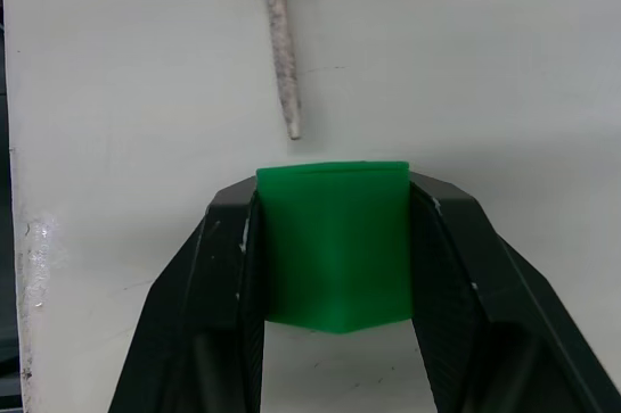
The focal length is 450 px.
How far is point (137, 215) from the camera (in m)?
0.103
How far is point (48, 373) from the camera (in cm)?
9.7
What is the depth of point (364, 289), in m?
0.077
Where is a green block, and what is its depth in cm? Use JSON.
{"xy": [336, 216], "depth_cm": 7.6}
